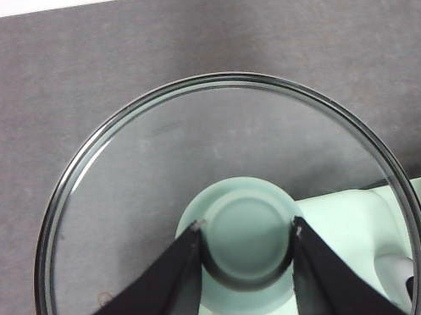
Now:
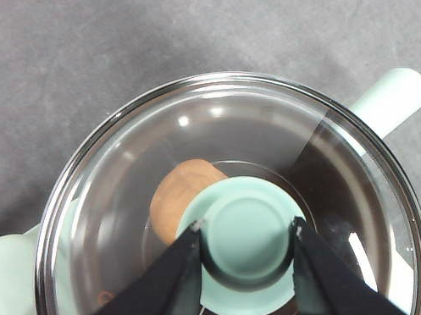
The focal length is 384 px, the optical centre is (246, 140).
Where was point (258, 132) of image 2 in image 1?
out of view
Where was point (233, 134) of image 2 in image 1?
out of view
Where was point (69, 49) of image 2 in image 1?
[377, 70]
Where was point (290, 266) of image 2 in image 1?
moved
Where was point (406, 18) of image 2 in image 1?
out of view
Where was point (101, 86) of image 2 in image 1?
[394, 106]
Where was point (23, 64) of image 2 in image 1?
[342, 69]
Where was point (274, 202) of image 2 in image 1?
moved
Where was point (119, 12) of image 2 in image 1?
[419, 55]
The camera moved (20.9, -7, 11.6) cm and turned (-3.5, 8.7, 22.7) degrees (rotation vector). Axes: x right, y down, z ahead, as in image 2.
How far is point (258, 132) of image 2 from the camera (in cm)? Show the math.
Same point in image 1: out of view, so can't triangulate
Estimated depth ≈ 18.8 cm
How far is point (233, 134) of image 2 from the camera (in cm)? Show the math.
Same point in image 1: out of view, so can't triangulate
Estimated depth ≈ 18.8 cm
